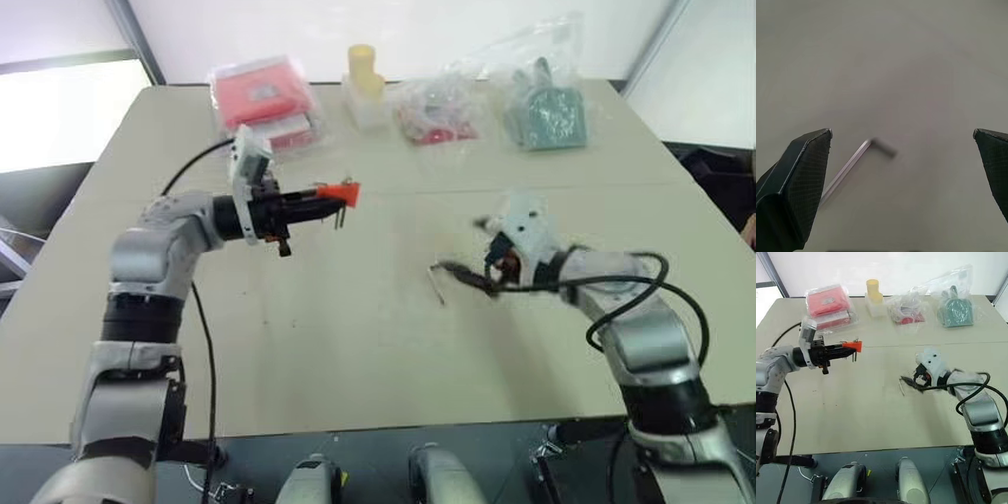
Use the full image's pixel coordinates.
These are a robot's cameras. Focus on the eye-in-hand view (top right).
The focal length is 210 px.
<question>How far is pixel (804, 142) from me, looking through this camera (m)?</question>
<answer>0.074 metres</answer>
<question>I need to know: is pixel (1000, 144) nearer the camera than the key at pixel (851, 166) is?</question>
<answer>yes</answer>
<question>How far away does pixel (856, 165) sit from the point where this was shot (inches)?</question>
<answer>6.4 inches</answer>
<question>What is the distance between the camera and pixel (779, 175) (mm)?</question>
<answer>60 millimetres</answer>
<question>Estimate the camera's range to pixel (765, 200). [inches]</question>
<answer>2.1 inches</answer>
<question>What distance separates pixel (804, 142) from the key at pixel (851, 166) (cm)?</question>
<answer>9.0 centimetres</answer>
